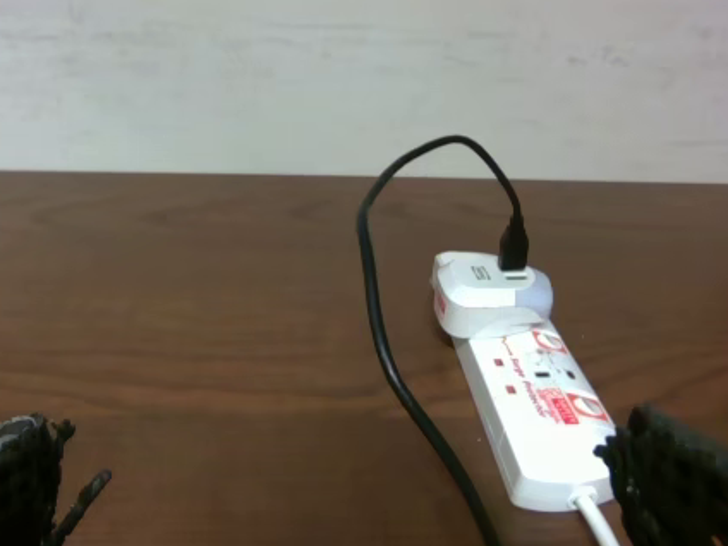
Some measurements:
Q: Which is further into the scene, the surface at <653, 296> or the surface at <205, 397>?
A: The surface at <653, 296>
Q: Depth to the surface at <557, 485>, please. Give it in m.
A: About 0.266 m
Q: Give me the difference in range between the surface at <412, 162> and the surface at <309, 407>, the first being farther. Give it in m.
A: About 0.299 m
